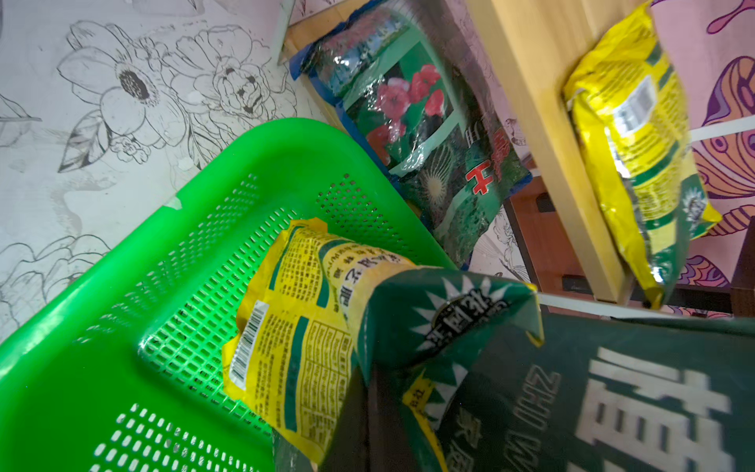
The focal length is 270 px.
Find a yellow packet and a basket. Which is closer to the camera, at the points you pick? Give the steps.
Yellow packet: at (622, 91), depth ~ 13.5 cm
Basket: at (114, 397), depth ~ 18.6 cm
Comparison: 13.5 < 18.6
Closer to the camera: yellow packet
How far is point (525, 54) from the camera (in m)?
0.14
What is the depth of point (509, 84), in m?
0.15
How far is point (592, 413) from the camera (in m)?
0.11
